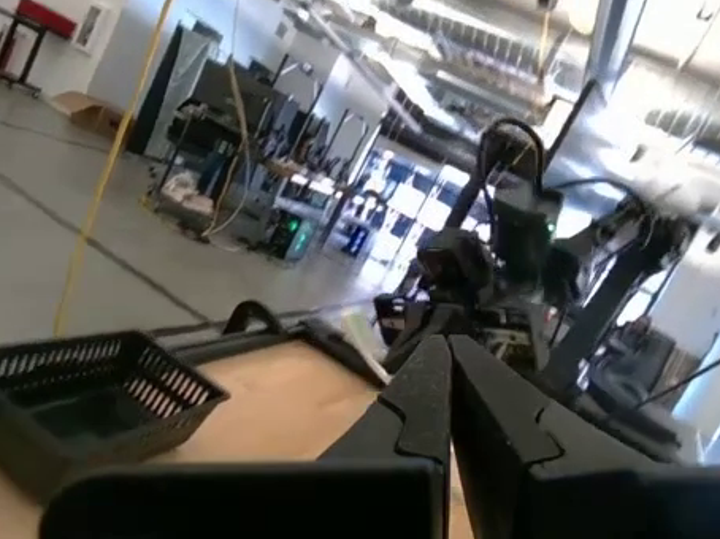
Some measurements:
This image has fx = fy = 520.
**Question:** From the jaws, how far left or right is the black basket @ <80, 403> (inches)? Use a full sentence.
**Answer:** To line the gripper up with the black basket @ <80, 403>, it needs to move 10.2 in to the left.

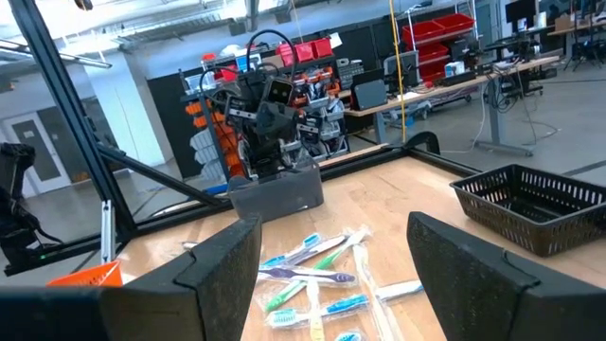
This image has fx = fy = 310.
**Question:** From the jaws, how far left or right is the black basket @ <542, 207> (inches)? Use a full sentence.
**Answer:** To line the gripper up with the black basket @ <542, 207>, it needs to move 12.3 in to the right.

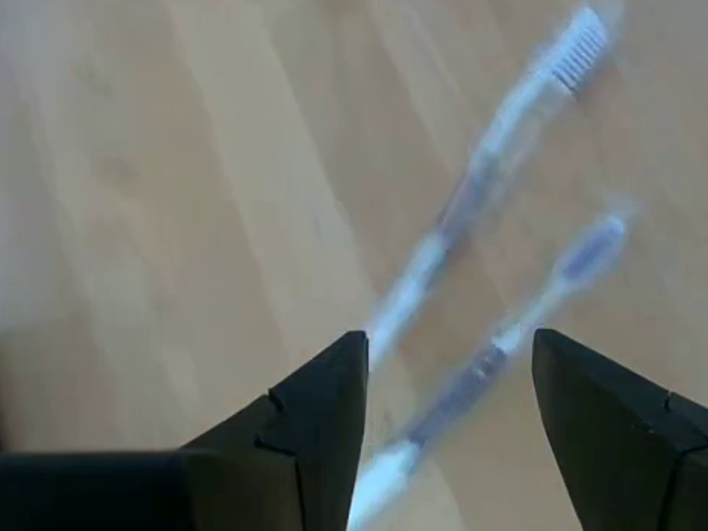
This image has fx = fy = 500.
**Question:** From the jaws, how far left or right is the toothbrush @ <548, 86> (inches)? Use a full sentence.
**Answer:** To line the gripper up with the toothbrush @ <548, 86>, it needs to move 1.9 in to the right.

